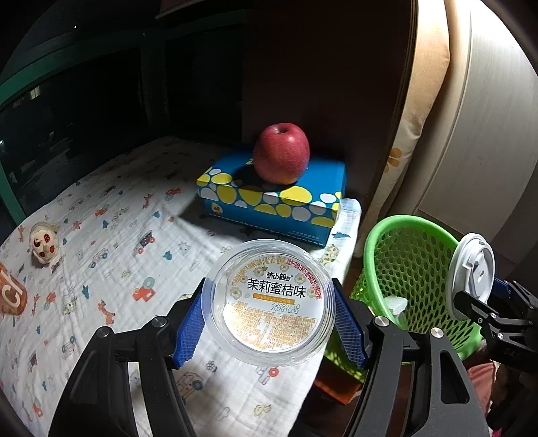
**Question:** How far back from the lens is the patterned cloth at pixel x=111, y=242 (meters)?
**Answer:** ~0.322 meters.

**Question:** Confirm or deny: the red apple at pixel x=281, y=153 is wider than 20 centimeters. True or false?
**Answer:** False.

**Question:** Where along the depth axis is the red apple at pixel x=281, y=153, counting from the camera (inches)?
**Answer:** ~10.0 inches.

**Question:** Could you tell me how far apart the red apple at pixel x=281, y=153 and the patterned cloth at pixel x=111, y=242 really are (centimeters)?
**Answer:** ~35.6 centimeters.

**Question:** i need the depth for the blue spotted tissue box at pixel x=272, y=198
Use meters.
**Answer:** ~0.285 meters.

